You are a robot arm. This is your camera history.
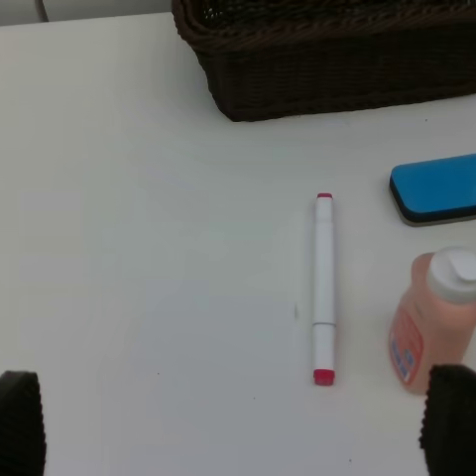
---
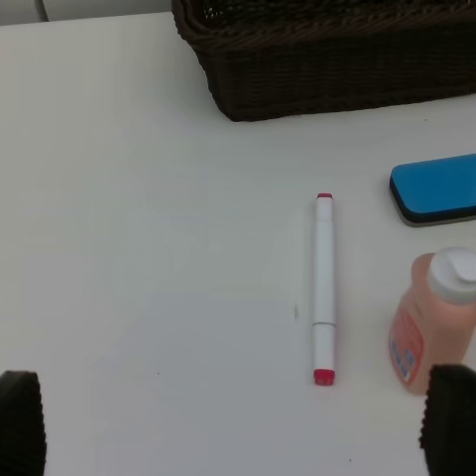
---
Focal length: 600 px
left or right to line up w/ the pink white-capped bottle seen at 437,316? right
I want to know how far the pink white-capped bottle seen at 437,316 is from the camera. approx. 30.6 centimeters
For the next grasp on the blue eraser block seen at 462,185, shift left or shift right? right
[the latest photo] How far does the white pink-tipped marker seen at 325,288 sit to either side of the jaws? right: 7.4 centimeters
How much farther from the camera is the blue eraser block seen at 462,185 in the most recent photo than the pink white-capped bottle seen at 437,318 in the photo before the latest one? 14.9 centimeters
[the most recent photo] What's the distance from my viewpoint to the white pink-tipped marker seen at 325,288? approx. 40.8 centimeters
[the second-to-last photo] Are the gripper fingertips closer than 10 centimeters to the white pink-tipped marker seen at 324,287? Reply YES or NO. NO
